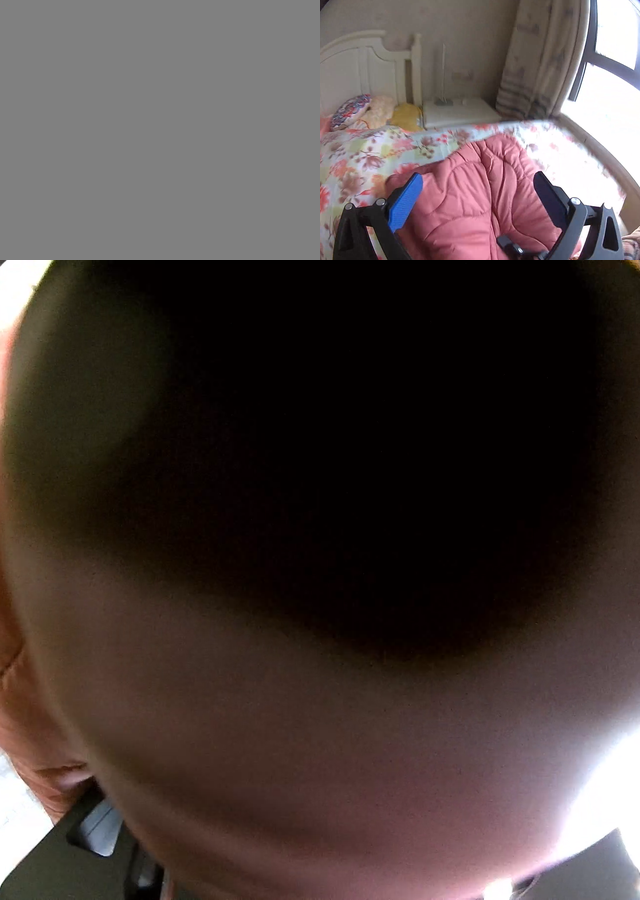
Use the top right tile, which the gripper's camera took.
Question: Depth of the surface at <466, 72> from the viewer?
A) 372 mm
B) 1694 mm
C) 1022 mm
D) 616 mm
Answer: C) 1022 mm

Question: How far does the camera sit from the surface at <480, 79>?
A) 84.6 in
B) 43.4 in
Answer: B) 43.4 in

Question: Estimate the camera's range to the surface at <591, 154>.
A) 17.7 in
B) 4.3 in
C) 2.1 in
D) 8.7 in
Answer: A) 17.7 in

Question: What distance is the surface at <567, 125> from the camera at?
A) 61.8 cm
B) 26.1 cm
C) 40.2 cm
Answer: A) 61.8 cm

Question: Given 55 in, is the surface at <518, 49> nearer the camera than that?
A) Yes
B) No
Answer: A) Yes

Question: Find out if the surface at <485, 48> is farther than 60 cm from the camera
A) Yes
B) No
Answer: A) Yes

